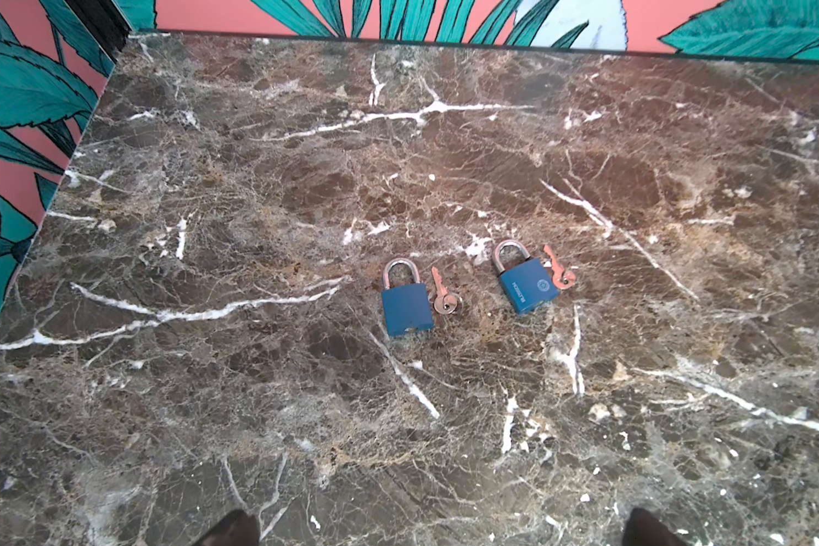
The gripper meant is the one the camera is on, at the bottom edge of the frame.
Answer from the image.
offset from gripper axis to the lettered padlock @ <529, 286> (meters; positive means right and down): 0.078, 0.026
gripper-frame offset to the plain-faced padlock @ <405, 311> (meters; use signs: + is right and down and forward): -0.023, 0.041, 0.207
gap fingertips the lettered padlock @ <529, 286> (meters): 0.235
